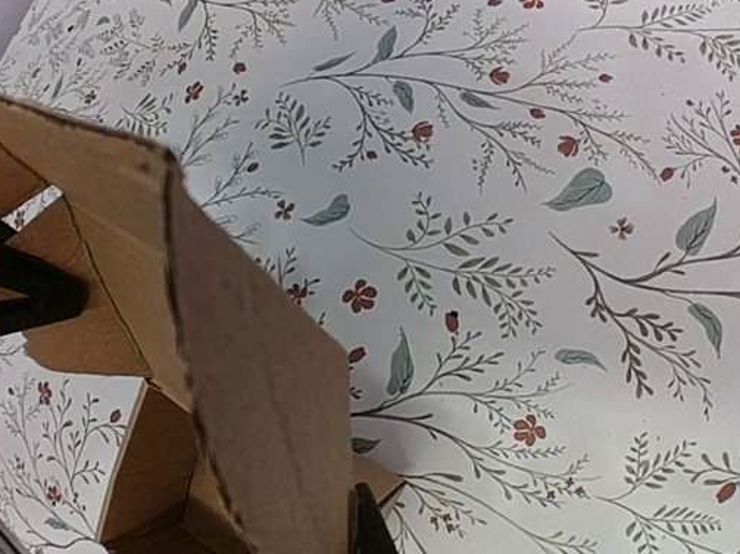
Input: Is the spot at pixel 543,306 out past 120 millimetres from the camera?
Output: Yes.
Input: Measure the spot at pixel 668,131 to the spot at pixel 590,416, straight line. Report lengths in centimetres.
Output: ~14.4 centimetres.
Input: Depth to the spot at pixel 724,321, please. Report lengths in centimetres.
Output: ~19.2 centimetres.
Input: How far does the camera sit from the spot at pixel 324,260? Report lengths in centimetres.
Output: ~26.2 centimetres.
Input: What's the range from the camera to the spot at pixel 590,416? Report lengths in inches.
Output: ~8.1 inches.
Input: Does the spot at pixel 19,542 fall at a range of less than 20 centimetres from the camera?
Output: No.
